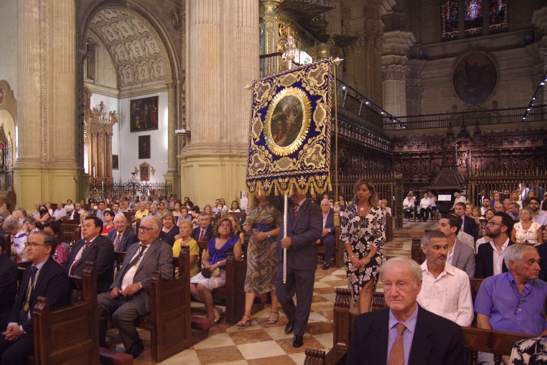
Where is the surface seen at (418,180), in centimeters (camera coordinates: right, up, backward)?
(872, 12, -2628)

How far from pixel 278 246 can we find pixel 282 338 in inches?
38.5

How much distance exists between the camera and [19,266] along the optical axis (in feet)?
15.8

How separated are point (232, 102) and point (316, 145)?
29.4 ft

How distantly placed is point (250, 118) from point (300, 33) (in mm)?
15679

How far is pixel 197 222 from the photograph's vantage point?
8.07m

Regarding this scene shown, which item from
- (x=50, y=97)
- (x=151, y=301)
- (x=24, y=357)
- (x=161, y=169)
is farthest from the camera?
(x=161, y=169)

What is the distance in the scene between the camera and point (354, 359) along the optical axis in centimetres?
216

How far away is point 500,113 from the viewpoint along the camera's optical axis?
31.5 meters

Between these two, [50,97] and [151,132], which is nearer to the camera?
[50,97]

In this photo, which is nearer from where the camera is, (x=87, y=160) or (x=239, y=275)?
(x=239, y=275)

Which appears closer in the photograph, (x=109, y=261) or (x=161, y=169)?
(x=109, y=261)

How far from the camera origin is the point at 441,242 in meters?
3.14

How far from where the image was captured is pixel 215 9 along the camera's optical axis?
12.7 m

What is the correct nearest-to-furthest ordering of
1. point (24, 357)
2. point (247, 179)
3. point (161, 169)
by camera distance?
point (24, 357), point (247, 179), point (161, 169)

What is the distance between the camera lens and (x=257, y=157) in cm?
512

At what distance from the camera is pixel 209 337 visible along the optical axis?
4742 mm

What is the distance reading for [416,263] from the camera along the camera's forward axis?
2.24 meters

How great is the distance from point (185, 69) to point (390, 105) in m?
17.4

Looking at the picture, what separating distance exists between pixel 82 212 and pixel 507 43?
34.2m

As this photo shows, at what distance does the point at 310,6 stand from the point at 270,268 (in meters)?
15.4

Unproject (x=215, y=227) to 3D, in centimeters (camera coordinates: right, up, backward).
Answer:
(-76, -58, -568)

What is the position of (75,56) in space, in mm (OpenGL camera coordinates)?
(-7667, 4857, -16859)
